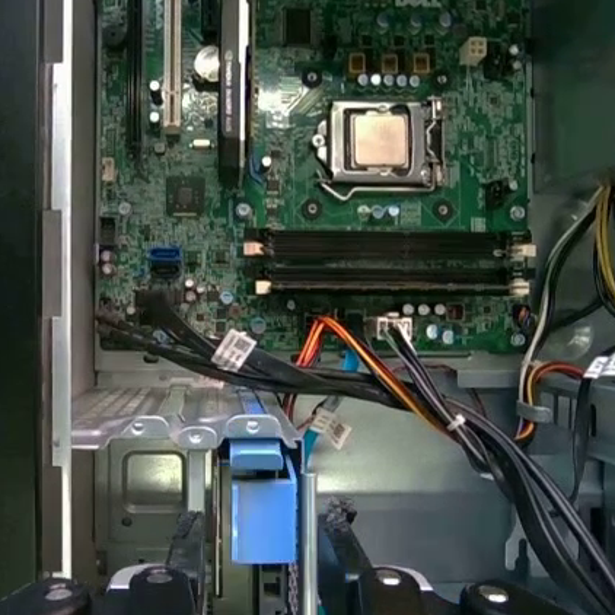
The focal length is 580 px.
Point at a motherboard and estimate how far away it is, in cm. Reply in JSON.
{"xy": [314, 117], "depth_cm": 32.6}
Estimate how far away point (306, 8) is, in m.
0.326
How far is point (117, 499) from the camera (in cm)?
33.3
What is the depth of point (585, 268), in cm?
33.8
